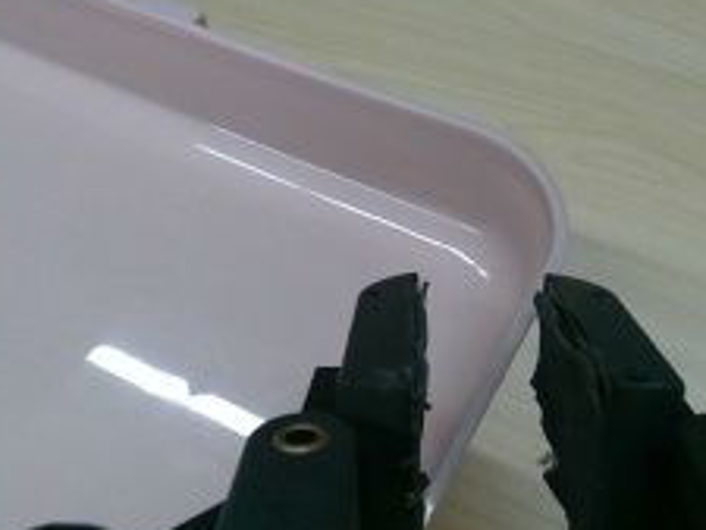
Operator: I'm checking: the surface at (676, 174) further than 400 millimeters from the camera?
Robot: No.
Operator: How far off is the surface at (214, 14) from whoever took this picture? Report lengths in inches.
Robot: Approximately 11.9 inches.
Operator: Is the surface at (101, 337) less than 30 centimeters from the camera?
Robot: Yes.
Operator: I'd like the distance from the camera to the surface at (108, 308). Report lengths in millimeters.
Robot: Approximately 198 millimeters.
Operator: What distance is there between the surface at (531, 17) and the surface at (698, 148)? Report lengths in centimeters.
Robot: Approximately 8.8 centimeters.
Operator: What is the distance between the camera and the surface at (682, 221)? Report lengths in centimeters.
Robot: Approximately 22.1 centimeters.
